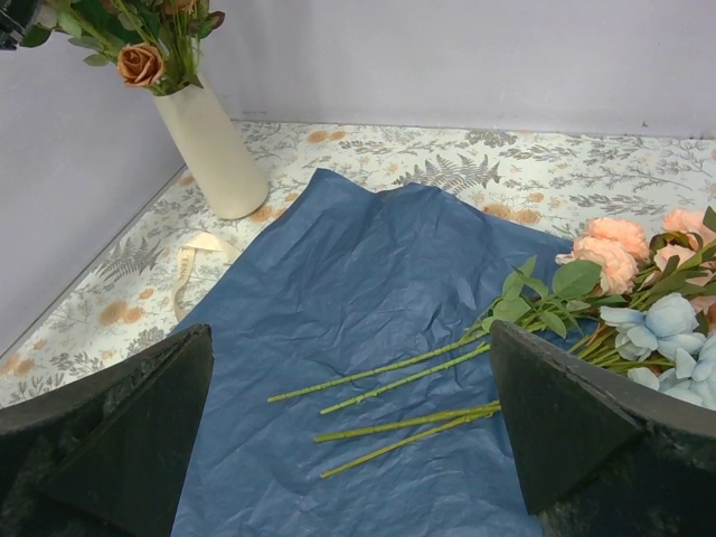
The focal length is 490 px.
- estimated 3D distance, the spot at column 449, row 124 to the spot at column 364, row 363 (centimeters): 44.8
- the spot at column 364, row 363 depth estimate (centimeters): 53.3
- the spot at column 449, row 124 depth (centimeters): 79.0
- the spot at column 77, row 78 observed depth (centimeters): 81.2
